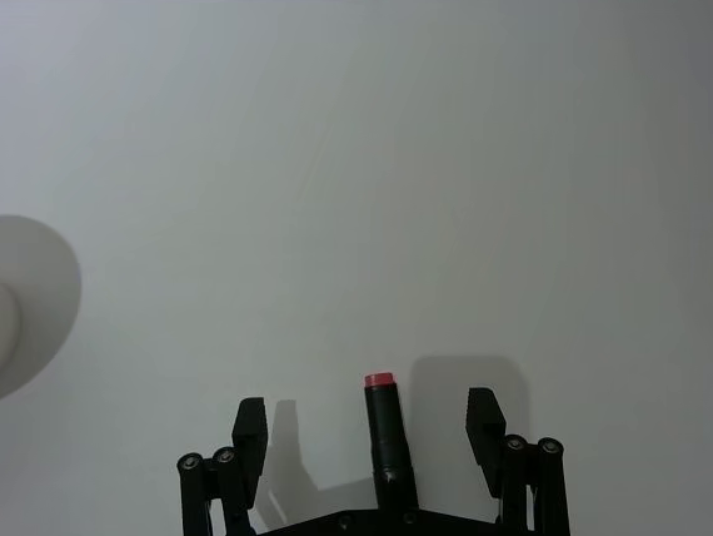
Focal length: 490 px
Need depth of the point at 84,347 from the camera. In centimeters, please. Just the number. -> 23.3
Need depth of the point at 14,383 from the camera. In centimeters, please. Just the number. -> 23.0
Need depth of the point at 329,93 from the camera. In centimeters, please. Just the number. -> 29.2
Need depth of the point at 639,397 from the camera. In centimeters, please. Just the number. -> 24.1
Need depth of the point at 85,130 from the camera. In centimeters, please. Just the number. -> 27.8
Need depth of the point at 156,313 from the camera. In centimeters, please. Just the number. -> 23.8
